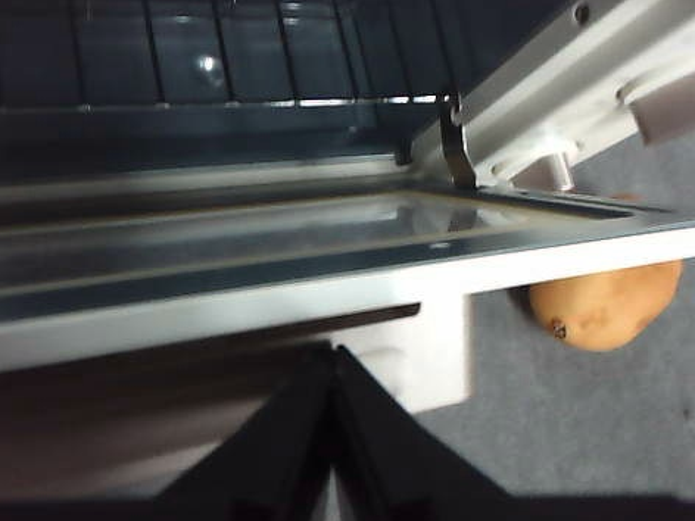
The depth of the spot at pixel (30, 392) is 0.144 m.
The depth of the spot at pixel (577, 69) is 0.211 m.
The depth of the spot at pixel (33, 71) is 0.264 m.
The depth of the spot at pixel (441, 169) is 0.283 m.
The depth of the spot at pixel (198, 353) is 0.152 m.
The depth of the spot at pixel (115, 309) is 0.110 m.
